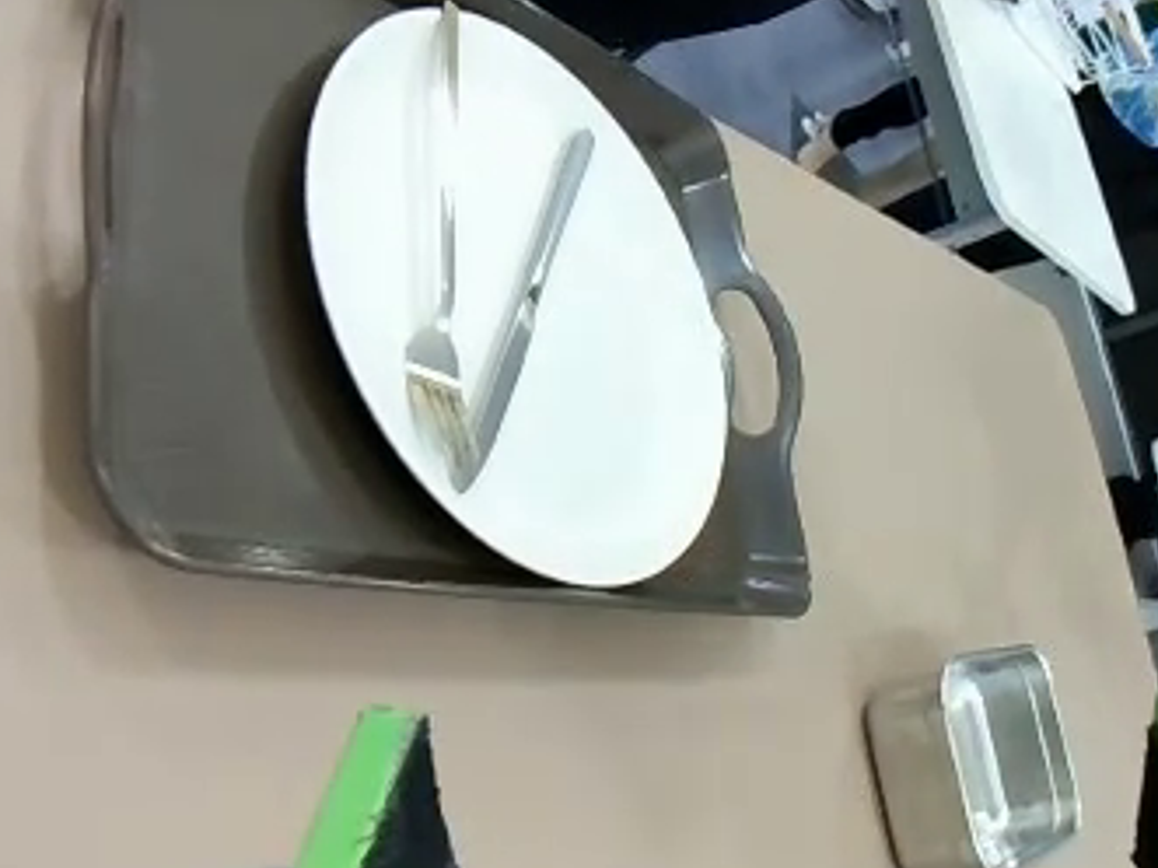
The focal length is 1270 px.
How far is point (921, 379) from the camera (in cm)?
92.2
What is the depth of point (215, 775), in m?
0.338
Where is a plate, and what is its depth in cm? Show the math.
Location: (603, 474)
Edge pixels: (378, 25), (653, 576)
Size in pixels = √((653 - 378)² + (576 - 25)²) = 616 px
Physical size ≈ 25.1 cm
Distance = focal length · physical size / size in pixels = 1270 · 25.1 / 616 = 51.7 cm
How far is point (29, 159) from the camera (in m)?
0.345
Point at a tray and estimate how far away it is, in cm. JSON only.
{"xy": [243, 463], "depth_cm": 38.5}
